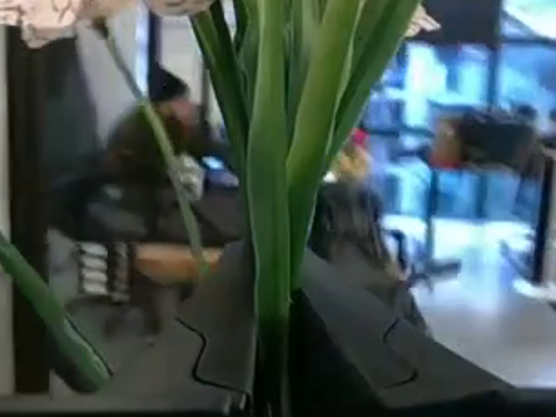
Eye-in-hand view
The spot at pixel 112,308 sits 201.5 cm from the camera.
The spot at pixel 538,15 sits 419.9 cm from the camera.
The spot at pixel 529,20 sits 420.3 cm from the camera.
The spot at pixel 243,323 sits 7.4 cm from the camera.
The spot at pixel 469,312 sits 347.0 cm from the camera.
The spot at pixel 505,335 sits 320.6 cm from the camera.
